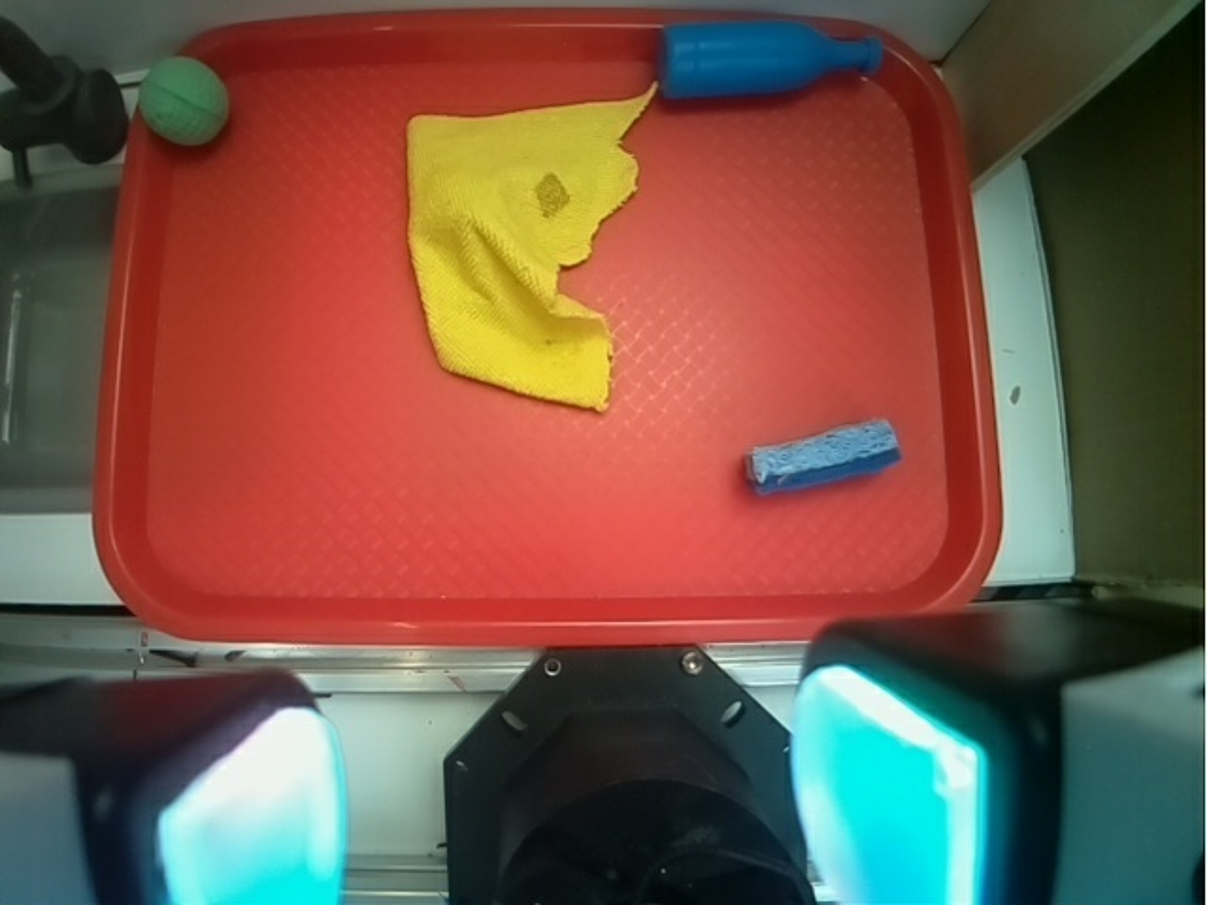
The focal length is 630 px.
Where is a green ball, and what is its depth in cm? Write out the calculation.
Pixel: (185, 97)
Opposite edges: (144, 81), (225, 122)
Span in the image = √((225 − 144)² + (122 − 81)²) = 91 px
Physical span ≈ 4.4 cm
Distance = focal length × physical span / span in the image = 630 × 4.4 / 91 = 30.5 cm
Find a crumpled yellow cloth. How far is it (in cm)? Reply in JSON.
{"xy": [513, 246], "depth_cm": 30.7}
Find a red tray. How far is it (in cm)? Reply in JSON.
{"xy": [566, 547], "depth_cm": 31.0}
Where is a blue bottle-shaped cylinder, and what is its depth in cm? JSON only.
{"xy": [766, 59], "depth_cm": 31.0}
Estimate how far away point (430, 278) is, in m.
0.316
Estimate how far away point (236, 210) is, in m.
0.320
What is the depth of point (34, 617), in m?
0.310
